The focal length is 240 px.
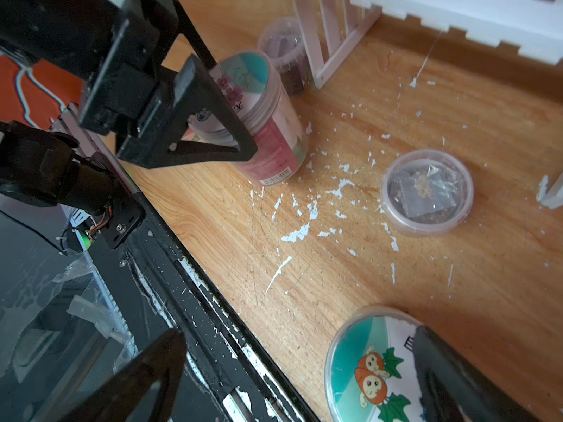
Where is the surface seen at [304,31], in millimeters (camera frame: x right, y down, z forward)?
(27, -192, 266)

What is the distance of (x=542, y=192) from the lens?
207 mm

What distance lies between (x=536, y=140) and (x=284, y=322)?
0.315m

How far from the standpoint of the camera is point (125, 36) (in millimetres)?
124

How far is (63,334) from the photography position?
376mm

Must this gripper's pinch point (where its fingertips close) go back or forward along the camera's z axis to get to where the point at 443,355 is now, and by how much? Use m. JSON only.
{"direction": "back", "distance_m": 0.022}

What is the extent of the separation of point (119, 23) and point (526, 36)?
225 mm

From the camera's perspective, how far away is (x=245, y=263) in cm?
30.1

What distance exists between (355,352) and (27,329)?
0.524m

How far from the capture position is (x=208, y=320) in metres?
0.300

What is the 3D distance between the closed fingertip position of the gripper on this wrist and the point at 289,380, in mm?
191

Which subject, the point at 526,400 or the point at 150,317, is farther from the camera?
the point at 150,317

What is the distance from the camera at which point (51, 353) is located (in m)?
0.374

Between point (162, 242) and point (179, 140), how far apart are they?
24.7 centimetres

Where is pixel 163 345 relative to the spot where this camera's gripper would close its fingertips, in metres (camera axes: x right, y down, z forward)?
(-0.048, -0.005, -0.010)

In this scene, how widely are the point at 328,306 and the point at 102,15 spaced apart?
0.270m

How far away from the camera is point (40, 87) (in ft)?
1.769

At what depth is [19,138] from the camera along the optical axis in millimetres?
301

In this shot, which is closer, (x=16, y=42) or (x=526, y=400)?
(x=16, y=42)

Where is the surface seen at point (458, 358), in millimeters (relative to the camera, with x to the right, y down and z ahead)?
(56, 43, 71)

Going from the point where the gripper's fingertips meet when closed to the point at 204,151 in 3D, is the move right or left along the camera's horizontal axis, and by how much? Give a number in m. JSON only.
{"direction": "left", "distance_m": 0.064}

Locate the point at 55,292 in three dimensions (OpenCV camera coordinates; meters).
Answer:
(-0.361, 0.122, 0.407)

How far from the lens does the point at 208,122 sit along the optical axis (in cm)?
19.7

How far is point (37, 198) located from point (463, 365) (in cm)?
45.8

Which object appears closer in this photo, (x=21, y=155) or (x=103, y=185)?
(x=21, y=155)

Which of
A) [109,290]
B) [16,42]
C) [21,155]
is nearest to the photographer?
[16,42]

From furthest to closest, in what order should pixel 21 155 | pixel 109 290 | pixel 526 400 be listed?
pixel 109 290
pixel 21 155
pixel 526 400
